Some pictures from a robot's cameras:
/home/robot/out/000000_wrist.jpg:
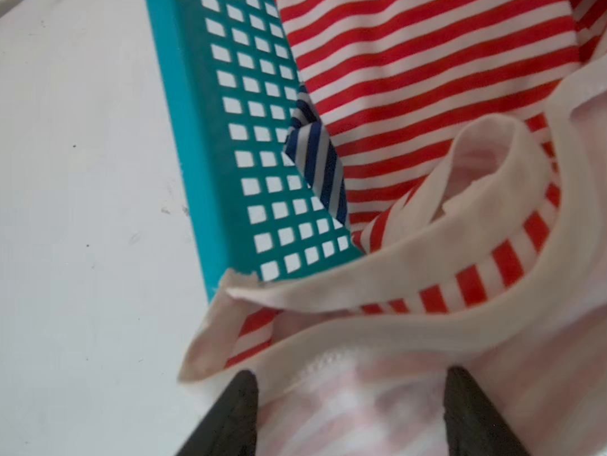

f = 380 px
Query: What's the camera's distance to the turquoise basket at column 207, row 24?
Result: 14.9 cm, roughly.
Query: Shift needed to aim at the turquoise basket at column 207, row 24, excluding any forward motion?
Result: It needs 5.4 cm to the left and 7.1 cm up.
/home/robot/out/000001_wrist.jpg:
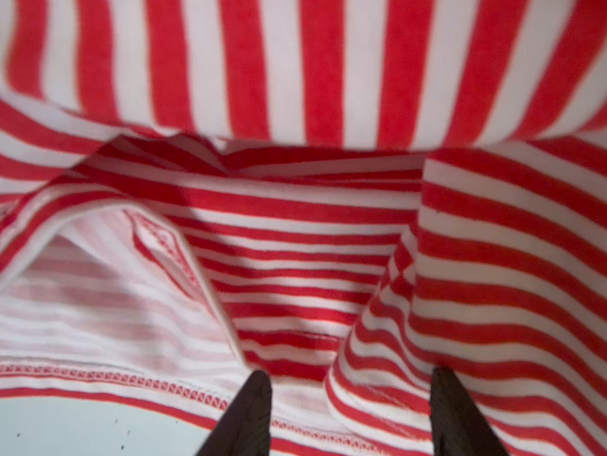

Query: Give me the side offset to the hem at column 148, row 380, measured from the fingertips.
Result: For the hem at column 148, row 380: 7.4 cm to the left.
